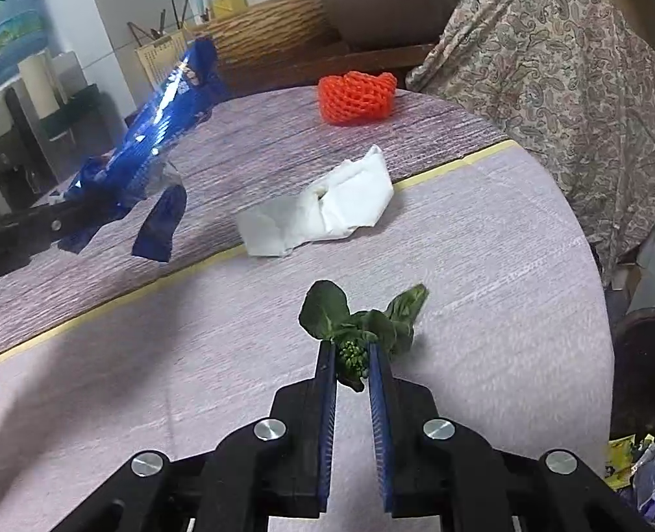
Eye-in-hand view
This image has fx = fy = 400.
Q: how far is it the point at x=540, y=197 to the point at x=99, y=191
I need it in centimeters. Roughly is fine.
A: ~26 cm
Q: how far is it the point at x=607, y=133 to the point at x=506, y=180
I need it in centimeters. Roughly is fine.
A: ~57 cm
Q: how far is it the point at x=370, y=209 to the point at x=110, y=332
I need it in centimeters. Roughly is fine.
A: ~20 cm
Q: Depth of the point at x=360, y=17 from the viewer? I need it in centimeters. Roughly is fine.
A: ~61 cm
